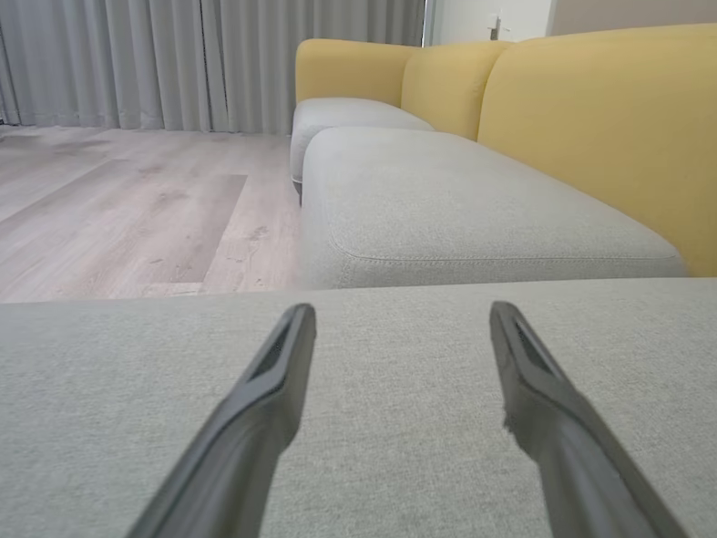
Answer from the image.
Work out how much farther the floor at column 46, row 208 lies from the camera than the backrest at column 711, row 143 does.
1) 3.4 feet
2) 5.9 feet
1

How far from the camera would you say the surface at column 41, row 419 is?
1) 0.4 feet
2) 0.7 feet
3) 2.7 feet
4) 1.4 feet
2

More than 20 feet between the camera and the surface at column 278, row 4?
1) Yes
2) No
2

